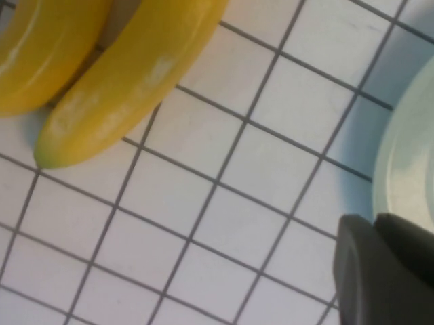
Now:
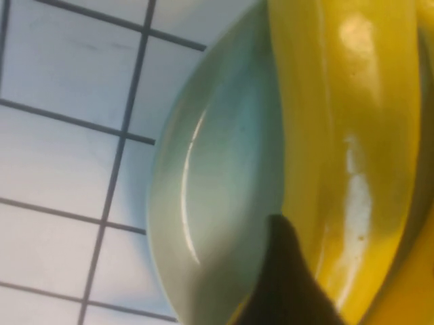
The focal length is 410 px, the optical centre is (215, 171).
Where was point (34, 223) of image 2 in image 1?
[272, 149]
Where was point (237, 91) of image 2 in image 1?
out of view
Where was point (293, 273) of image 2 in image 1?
on the gripper
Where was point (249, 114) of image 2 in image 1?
out of view
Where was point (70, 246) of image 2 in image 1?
[293, 170]
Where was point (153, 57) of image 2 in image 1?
[394, 39]
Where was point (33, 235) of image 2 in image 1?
[269, 157]
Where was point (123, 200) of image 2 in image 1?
[342, 141]
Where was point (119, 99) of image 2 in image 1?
[361, 66]
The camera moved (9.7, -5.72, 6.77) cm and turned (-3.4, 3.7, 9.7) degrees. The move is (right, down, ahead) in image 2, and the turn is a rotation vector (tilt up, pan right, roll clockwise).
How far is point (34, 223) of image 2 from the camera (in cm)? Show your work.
In image 1: (272, 149)
Lens distortion: small
Without the rotation = (272, 149) rotated by (3.4, -3.7, -9.7) degrees = (239, 118)
Parallax in x = 239 - 34 = 205 px
Pixels from centre = 239 - 215 = 24 px
Depth = (focal length × move right - pixels from centre × move ahead) / parallax = (410 × 9.7 - 24 × 6.77) / 205 = (3977 - 162.48) / 205 = 3814.52 / 205 = 18.6 cm
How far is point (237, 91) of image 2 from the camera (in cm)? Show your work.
In image 1: out of view, so can't triangulate
Depth ≈ 16.6 cm
